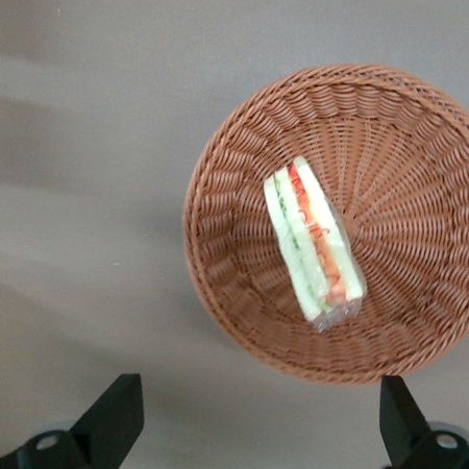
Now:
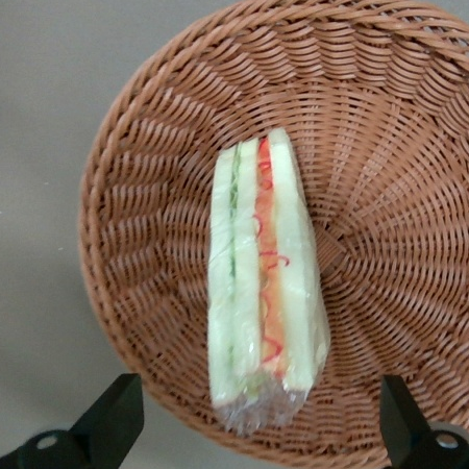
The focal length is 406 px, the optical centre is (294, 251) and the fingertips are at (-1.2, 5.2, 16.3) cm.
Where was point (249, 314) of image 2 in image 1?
[314, 264]
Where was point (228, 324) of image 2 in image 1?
[303, 275]
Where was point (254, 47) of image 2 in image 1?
[273, 112]
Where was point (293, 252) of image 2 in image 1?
[330, 225]
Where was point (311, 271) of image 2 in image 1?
[344, 233]
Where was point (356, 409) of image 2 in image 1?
[396, 334]
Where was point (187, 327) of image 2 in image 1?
[264, 308]
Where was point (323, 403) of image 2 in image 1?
[373, 338]
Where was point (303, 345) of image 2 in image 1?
[351, 272]
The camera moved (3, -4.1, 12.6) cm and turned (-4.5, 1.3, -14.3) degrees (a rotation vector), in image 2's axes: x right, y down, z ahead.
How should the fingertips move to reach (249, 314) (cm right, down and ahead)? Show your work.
In image 1: (314, 264)
Lens distortion: small
Without the rotation = (314, 264) rotated by (4.5, -1.3, 14.3) degrees = (305, 236)
Disparity in y = 236 - 314 = -78 px
Pixels from centre = 236 - 251 = -15 px
Depth = (focal length * move down - pixels from centre * move ahead) / disparity = (406 * (-4.1) - (-15) * 12.6) / (-78) = (-1664.6 - (-189)) / (-78) = -1475.6 / (-78) = 18.9 cm
Right of the camera = (x - centre x) * depth / focal length = (249 - 294) * 18.9 / 406 = -2.1 cm
Down from the camera = (y - centre y) * depth / focal length = (314 - 251) * 18.9 / 406 = 2.9 cm
Offset = (right, down, depth) - fingertips = (-2.1, 2.9, 18.9) - (-1.2, 5.2, 16.3) = (-0.9, -2.3, 2.6) cm
Between the fingers? no
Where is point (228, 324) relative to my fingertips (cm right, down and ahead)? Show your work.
In image 1: (303, 275)
Lens distortion: small
Without the rotation = (303, 275) rotated by (4.5, -1.3, 14.3) degrees = (292, 244)
Disparity in y = 244 - 324 = -80 px
Pixels from centre = 244 - 251 = -7 px
Depth = (focal length * move down - pixels from centre * move ahead) / disparity = (406 * (-4.1) - (-7) * 12.6) / (-80) = (-1664.6 - (-88.2)) / (-80) = -1576.4 / (-80) = 19.7 cm
Right of the camera = (x - centre x) * depth / focal length = (228 - 294) * 19.7 / 406 = -3.2 cm
Down from the camera = (y - centre y) * depth / focal length = (324 - 251) * 19.7 / 406 = 3.5 cm
Offset = (right, down, depth) - fingertips = (-3.2, 3.5, 19.7) - (-1.2, 5.2, 16.3) = (-2.0, -1.7, 3.4) cm
Between the fingers? no
